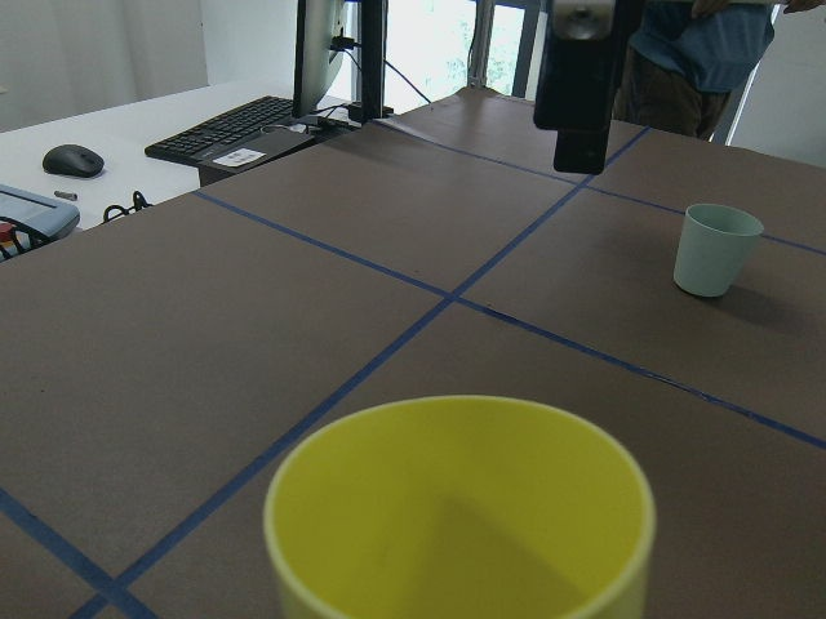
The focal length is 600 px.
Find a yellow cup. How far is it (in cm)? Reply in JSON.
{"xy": [452, 506], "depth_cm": 13.1}
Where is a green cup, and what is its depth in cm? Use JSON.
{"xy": [718, 239], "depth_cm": 61.2}
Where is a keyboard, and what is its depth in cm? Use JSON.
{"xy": [234, 128], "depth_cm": 125.2}
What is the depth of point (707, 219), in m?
0.664
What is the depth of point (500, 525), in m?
0.130
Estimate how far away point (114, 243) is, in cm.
66.6
